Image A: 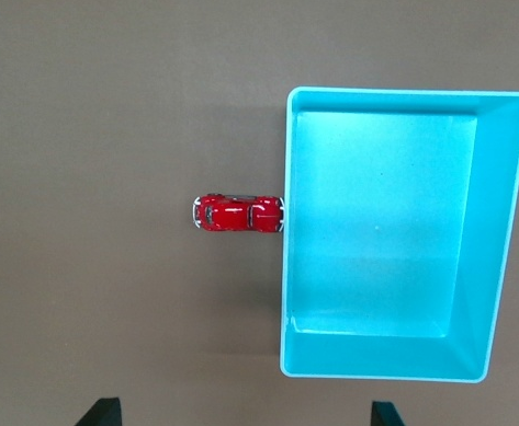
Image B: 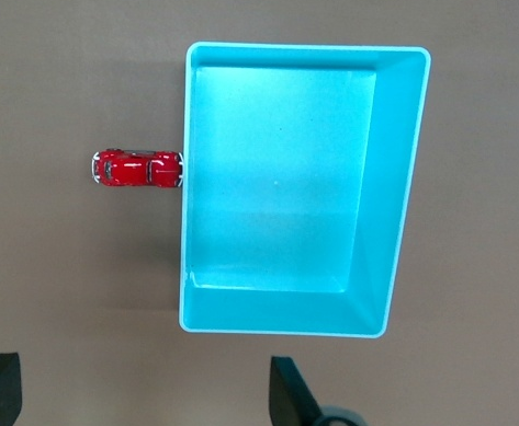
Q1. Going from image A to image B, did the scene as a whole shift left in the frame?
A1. yes

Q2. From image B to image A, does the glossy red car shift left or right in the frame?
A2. right

